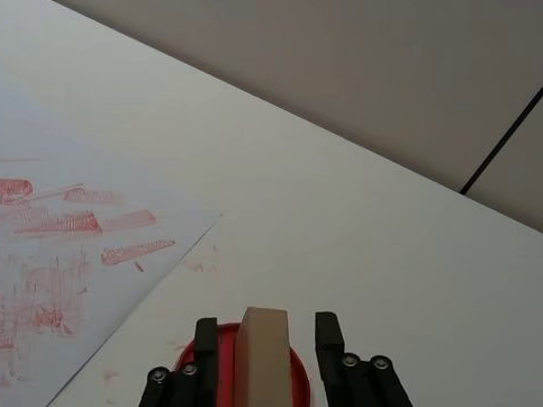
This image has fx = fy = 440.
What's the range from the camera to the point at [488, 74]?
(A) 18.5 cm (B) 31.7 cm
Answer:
B
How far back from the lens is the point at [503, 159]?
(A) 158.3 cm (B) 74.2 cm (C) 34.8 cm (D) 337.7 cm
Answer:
C
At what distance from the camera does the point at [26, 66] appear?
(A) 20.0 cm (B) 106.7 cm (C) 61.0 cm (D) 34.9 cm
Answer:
D
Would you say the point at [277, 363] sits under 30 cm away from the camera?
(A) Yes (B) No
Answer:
A
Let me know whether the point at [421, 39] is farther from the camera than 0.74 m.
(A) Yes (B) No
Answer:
B
